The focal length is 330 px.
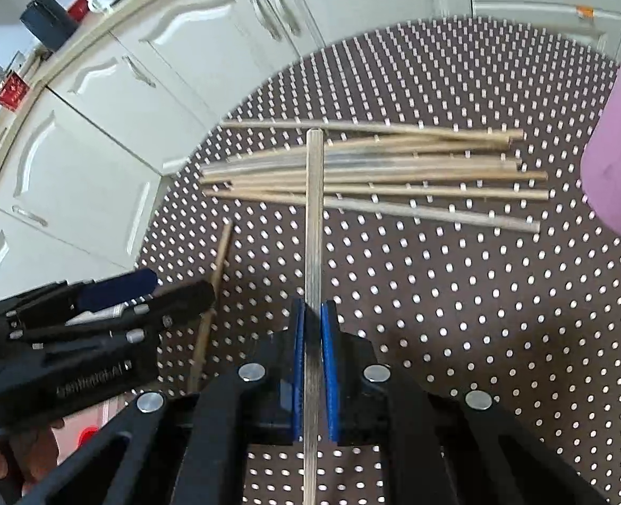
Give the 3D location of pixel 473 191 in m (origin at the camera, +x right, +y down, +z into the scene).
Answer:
(0.102, -0.037, 0.184)

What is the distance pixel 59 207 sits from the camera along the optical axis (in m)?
0.826

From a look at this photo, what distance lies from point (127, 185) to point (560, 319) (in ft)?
4.345

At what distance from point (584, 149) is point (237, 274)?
0.268 meters

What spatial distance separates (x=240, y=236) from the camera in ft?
0.791

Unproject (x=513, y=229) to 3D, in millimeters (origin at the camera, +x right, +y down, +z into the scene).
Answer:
(122, -11, 169)

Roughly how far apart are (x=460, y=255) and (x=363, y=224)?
65 mm

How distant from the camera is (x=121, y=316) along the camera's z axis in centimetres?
11.5

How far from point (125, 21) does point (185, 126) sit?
437 millimetres

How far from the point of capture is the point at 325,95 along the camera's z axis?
256 millimetres

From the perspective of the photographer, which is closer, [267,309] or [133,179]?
[267,309]

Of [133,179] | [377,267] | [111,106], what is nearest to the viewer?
[377,267]

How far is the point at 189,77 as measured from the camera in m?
0.733

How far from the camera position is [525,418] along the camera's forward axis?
134mm

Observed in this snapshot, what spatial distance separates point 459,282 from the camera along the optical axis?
0.570 ft

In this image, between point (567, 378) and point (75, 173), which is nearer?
point (567, 378)

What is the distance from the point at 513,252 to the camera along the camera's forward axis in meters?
0.166
